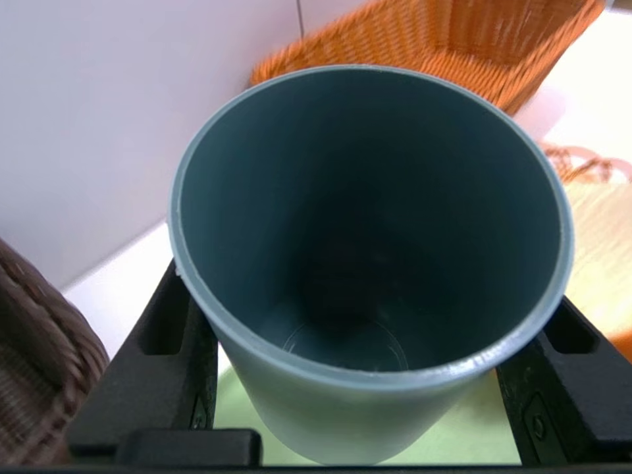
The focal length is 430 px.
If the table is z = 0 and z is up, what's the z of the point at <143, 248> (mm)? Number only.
0
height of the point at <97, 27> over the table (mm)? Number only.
168
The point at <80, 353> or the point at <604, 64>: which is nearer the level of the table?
point at <604, 64>
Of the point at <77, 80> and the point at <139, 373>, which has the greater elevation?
point at <139, 373>
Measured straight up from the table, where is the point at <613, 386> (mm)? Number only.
179
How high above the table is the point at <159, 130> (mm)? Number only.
83
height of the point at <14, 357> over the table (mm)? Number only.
20
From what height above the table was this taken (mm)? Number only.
257
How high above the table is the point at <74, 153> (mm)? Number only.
101
